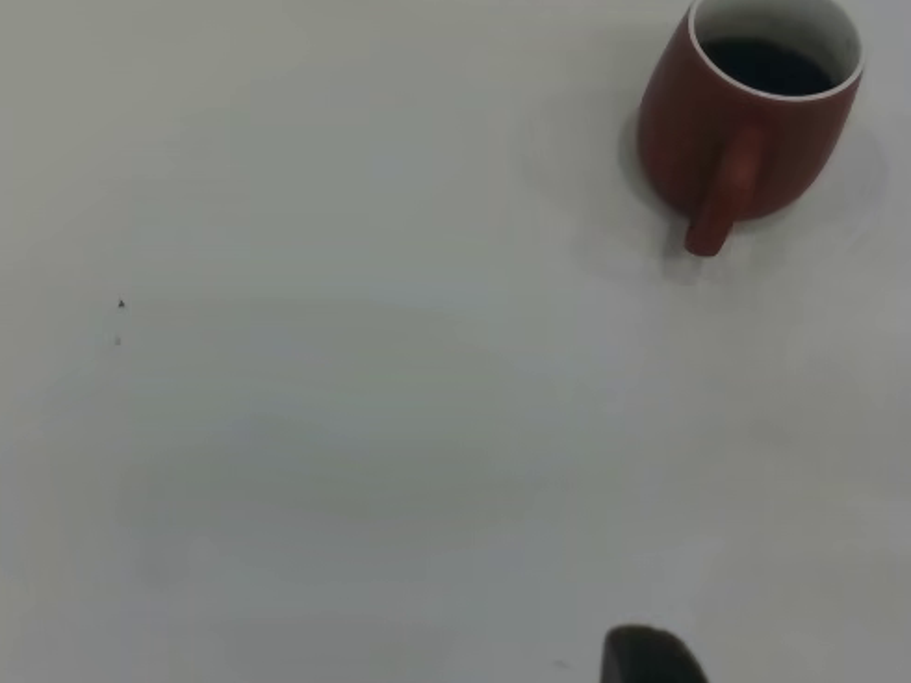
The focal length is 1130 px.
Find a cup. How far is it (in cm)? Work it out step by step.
Location: (752, 108)
Edge pixels: (653, 71), (829, 159)
Span in pixels = sqrt((829 - 653)**2 + (159 - 71)**2) = 197 px
Real span ~ 9.2 cm
Distance = focal length * real span / span in pixels = 1130 * 9.2 / 197 = 52.8 cm
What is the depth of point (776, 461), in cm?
51.8
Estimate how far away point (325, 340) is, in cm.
54.0
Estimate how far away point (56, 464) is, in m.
0.510
